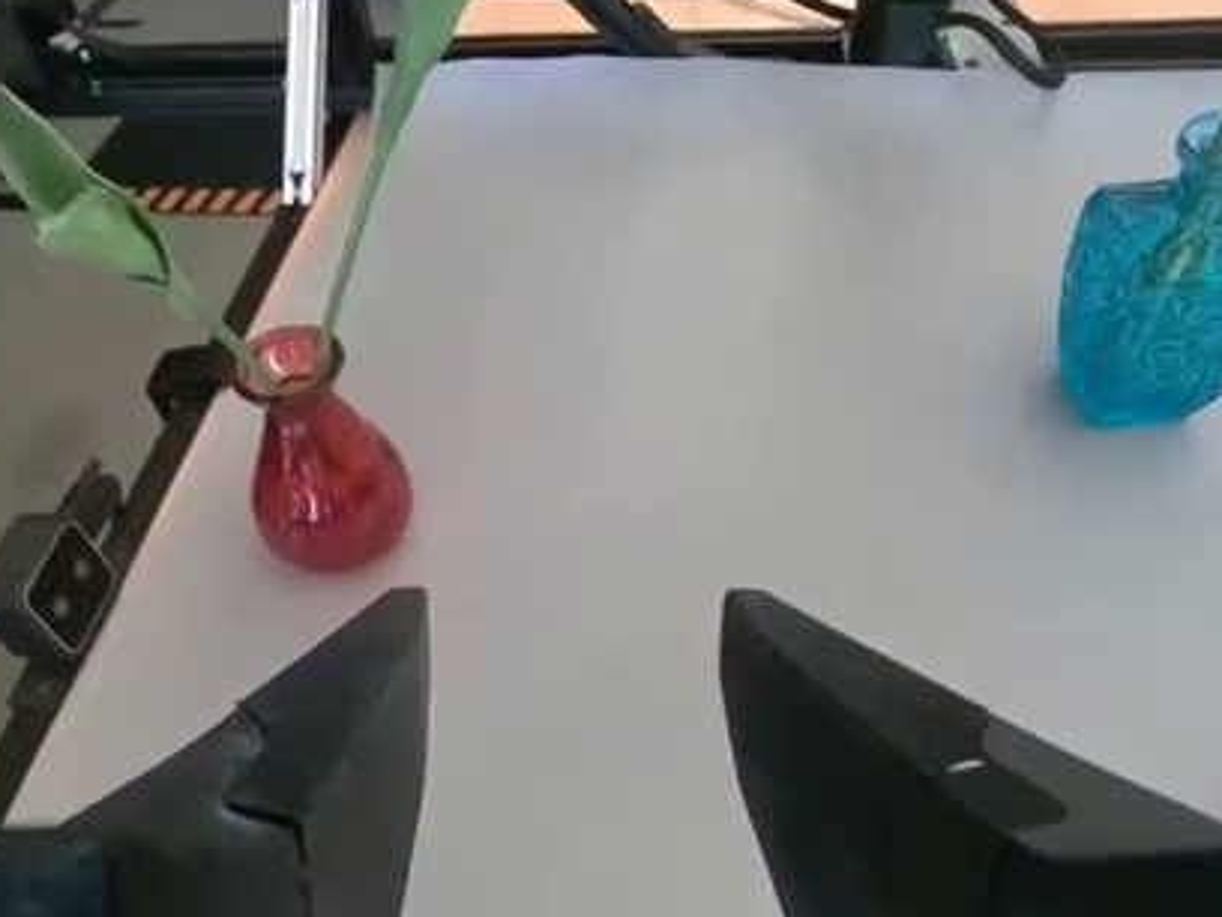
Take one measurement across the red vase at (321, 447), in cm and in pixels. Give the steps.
Actual size ≈ 5.2 cm
Endpoints: (259, 458), (383, 437)
Apparent size = √((383 - 259)² + (458 - 437)²) = 126 px
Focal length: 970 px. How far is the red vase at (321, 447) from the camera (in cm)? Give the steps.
Distance = focal length · actual size / apparent size = 970 · 5.2 / 126 = 40.0 cm
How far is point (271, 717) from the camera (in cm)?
7.2
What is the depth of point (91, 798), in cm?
36.8
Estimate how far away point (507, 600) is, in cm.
40.6
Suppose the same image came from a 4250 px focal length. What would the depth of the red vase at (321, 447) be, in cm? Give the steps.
Distance = focal length · actual size / apparent size = 4250 · 5.2 / 126 = 175.4 cm
